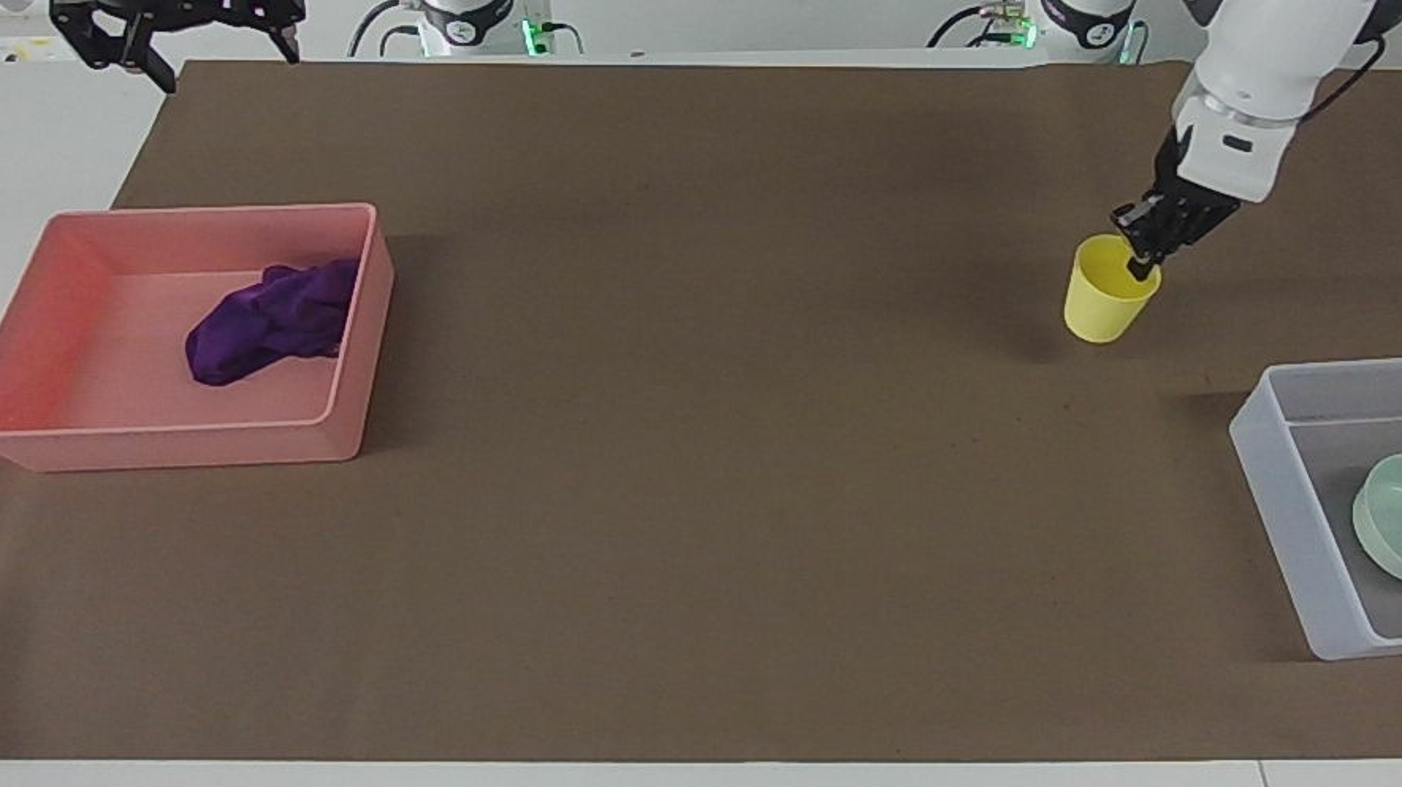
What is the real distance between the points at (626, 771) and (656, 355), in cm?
37.9
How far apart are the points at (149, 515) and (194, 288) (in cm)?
24.6
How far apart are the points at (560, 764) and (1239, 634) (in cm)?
58.2
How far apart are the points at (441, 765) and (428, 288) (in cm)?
46.6
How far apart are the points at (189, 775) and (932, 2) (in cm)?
168.5
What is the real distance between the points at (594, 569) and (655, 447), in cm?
12.7
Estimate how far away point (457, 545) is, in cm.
87.8
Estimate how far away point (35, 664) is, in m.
0.813
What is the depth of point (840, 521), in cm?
90.0
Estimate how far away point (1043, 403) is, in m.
0.972
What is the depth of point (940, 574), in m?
0.872
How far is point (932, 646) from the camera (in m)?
0.836
